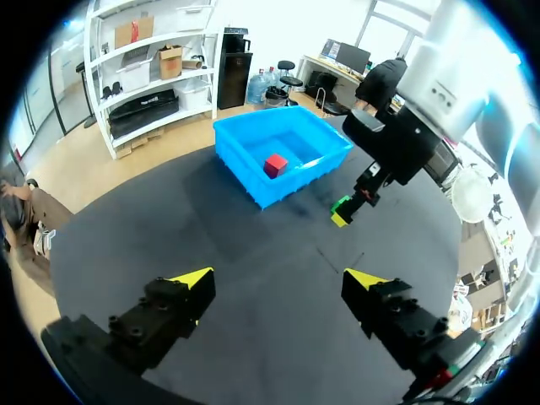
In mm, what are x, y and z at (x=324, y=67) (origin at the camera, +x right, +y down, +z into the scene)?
(764, -2286, 2198)

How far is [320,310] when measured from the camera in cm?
20.8

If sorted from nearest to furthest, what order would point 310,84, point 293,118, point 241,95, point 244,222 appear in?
point 244,222 < point 293,118 < point 241,95 < point 310,84

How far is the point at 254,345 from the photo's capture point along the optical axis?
0.544 ft

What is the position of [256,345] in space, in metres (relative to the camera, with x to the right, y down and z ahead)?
(-0.026, 0.169, 0.166)

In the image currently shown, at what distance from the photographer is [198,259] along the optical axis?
21.5 cm

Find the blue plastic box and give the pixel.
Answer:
(253, 180)

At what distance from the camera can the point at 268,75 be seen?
173.2cm

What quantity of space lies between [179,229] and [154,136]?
1572 millimetres

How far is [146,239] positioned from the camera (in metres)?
0.207

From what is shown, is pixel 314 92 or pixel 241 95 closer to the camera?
pixel 241 95

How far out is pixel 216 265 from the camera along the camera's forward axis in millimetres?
217

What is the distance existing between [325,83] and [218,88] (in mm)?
1717

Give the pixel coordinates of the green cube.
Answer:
[338, 203]

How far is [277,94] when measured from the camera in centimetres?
166.0

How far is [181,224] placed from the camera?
9.25 inches

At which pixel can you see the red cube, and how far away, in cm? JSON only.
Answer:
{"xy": [276, 164], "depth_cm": 29.5}

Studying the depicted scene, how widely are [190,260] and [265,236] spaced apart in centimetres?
11.3

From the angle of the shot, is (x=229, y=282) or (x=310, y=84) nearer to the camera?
(x=229, y=282)

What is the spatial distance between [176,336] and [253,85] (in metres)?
2.229
